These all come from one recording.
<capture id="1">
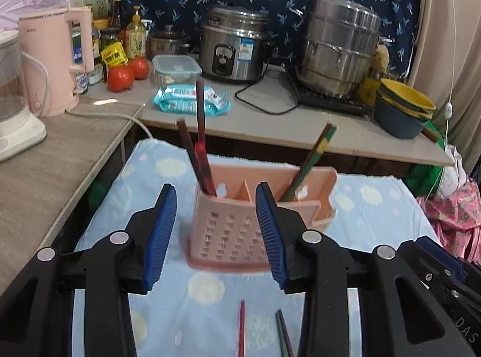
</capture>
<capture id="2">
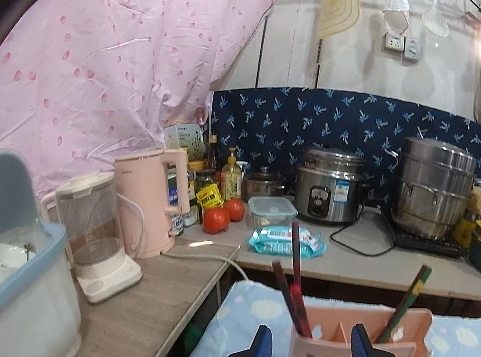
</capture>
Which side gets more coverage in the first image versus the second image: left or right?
Right
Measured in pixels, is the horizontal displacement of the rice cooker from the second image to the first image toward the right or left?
Left
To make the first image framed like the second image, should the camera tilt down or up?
Up
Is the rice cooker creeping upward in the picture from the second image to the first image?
Yes
